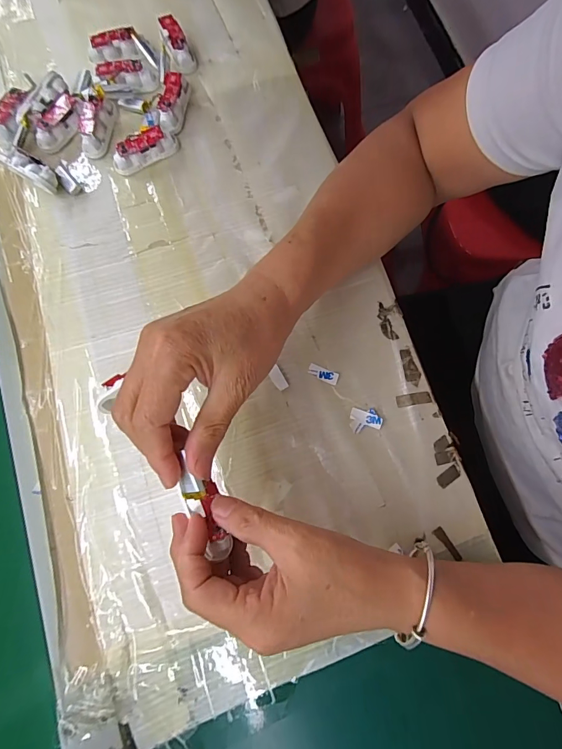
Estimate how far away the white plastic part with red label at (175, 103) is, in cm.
37.6
